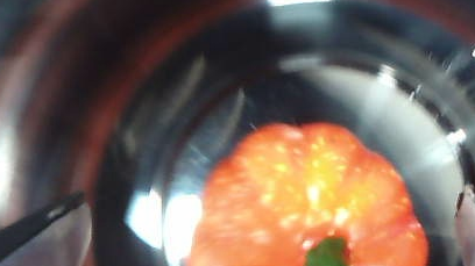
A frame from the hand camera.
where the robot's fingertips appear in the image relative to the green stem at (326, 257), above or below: above
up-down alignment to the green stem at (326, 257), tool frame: 2.1 cm down
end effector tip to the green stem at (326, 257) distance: 2.6 cm
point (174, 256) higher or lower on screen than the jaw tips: lower
